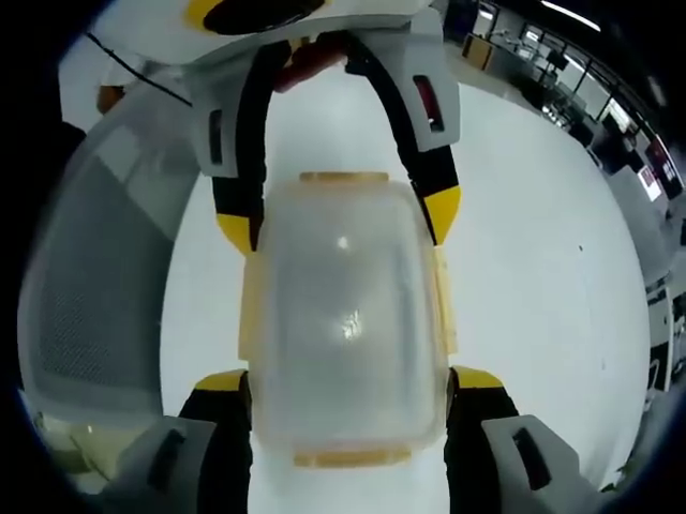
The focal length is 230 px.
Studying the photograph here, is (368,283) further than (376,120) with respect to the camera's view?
No

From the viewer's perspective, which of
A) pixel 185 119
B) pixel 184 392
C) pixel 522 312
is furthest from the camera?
pixel 185 119

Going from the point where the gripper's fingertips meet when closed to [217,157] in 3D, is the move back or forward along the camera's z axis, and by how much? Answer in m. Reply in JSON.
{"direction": "back", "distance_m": 0.037}

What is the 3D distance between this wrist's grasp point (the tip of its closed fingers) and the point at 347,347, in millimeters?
24

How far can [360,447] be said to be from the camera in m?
0.117

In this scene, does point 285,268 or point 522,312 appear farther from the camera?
point 522,312

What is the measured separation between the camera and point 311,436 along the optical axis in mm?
121

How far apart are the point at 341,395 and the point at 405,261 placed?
11.0 centimetres

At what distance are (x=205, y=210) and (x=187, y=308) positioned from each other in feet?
0.377

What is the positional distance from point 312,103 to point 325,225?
10.77 inches

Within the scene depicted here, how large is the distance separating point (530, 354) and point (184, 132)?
1.806 feet

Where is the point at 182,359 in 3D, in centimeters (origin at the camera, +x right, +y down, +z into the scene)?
(-15.9, 9.2, 16.3)

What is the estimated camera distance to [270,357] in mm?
144

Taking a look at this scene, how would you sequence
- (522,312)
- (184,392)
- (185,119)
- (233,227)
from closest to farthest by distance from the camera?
(233,227), (184,392), (522,312), (185,119)

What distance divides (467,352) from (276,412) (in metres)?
0.167

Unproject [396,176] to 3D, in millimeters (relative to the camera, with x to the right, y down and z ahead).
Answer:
(56, -102, 244)

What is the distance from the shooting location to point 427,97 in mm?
73

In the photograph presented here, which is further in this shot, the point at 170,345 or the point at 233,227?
the point at 170,345

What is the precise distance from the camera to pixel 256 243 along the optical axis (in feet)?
0.428

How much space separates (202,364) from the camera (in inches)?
6.41

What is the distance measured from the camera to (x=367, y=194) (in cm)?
18.9

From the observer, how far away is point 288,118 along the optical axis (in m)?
0.288

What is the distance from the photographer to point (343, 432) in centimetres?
12.4

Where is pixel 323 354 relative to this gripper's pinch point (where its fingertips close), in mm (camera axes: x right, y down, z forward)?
(-28, 7, 19)

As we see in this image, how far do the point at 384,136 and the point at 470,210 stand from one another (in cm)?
15.1

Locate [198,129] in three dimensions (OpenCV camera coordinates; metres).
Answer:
(-0.071, -0.064, 0.076)

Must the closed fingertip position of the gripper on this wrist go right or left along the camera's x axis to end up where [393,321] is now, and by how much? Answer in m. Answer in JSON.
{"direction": "right", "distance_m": 0.022}
